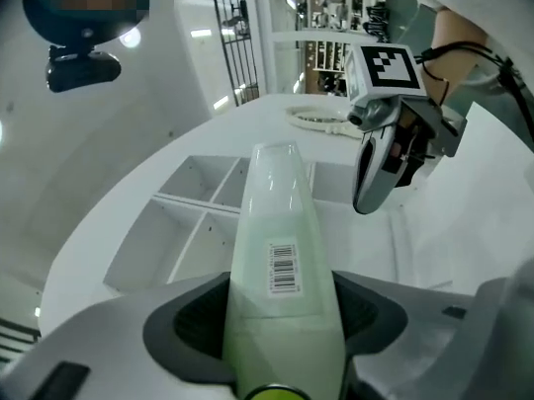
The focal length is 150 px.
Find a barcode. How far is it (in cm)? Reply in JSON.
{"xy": [284, 280], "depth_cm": 8.6}
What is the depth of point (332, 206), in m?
0.73
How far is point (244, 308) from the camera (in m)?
0.08
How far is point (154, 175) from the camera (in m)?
1.00
